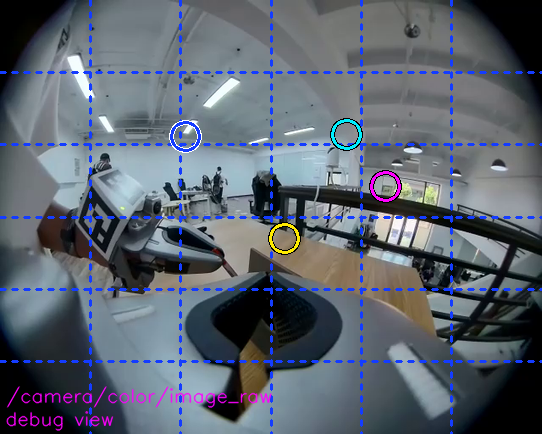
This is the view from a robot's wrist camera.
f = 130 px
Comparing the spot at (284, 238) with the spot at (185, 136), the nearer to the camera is the spot at (284, 238).
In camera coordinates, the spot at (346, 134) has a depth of 220 cm.
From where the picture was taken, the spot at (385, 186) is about 449 cm away.
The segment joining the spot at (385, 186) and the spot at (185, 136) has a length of 879 cm.
